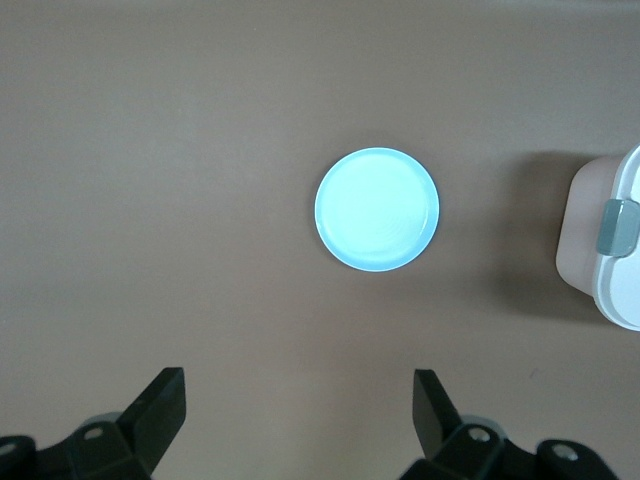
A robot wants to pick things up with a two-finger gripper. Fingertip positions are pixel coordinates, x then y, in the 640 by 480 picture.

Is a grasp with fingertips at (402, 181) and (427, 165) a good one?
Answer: Yes

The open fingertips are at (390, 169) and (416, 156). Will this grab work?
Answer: No

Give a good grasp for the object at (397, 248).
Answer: [[395, 175], [410, 150]]

